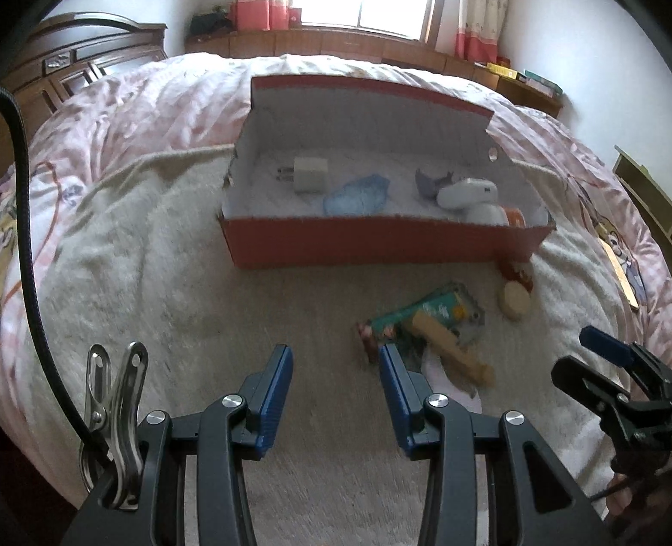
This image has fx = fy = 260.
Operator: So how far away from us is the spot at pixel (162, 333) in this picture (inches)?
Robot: 5.7
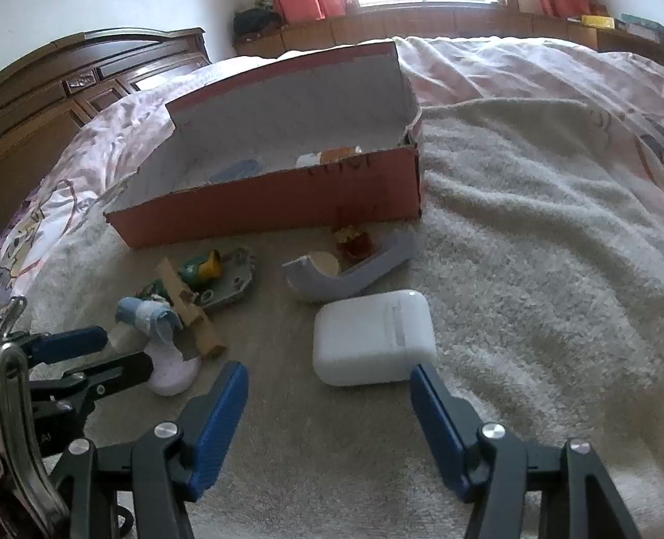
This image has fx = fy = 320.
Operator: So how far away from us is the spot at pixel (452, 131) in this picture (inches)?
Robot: 10.6
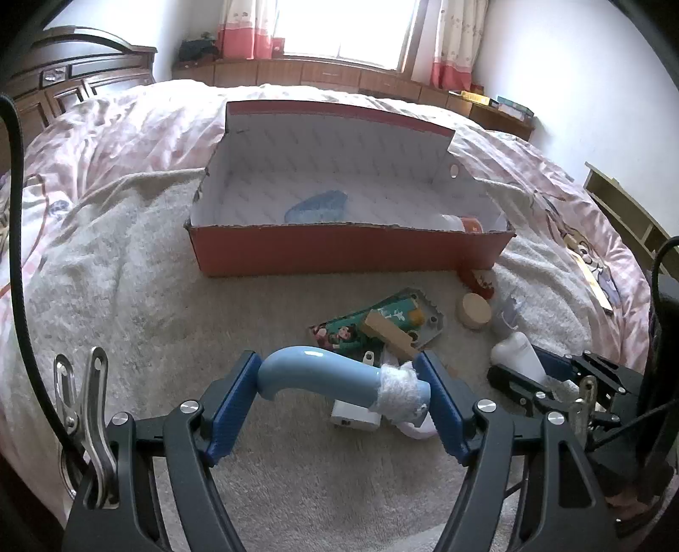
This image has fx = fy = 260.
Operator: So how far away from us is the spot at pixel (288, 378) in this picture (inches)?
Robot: 3.6
